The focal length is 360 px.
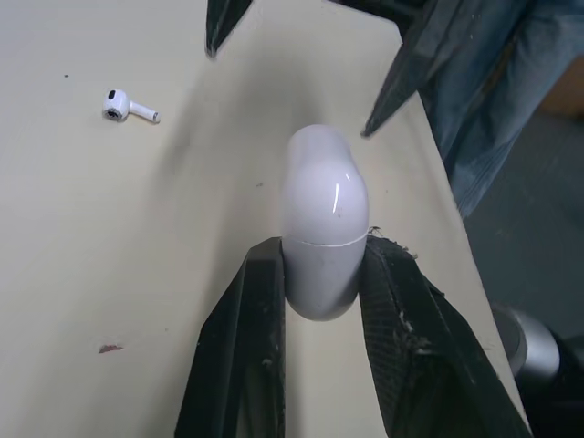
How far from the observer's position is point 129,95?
217 millimetres

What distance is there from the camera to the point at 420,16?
0.367ft

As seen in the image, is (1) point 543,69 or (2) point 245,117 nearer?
(2) point 245,117

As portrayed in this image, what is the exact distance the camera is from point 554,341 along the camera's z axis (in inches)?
12.20

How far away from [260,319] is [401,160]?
0.21m

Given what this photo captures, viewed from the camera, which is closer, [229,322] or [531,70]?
[229,322]

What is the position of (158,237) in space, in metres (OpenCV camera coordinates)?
(-0.058, 0.009, 0.155)

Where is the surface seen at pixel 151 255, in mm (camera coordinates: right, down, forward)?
(-59, 16, 148)

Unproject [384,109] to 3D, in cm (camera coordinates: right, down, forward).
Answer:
(2.9, -3.5, 11.4)

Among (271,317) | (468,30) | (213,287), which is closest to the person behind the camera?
(271,317)

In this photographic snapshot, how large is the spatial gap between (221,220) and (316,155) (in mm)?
100

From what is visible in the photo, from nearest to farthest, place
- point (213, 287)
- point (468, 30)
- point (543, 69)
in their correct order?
point (468, 30) → point (213, 287) → point (543, 69)

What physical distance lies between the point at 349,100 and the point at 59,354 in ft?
0.82

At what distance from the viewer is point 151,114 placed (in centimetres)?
20.3

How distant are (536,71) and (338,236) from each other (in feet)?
3.59

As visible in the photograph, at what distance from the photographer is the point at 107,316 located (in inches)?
5.02

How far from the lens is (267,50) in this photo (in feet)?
1.01

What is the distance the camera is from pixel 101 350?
0.12m

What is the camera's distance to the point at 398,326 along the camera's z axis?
6.3 centimetres

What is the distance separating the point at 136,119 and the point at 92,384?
0.477 feet

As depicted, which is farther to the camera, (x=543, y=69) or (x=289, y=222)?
(x=543, y=69)

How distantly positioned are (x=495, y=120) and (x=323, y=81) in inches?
35.60

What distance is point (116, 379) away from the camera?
11.5cm
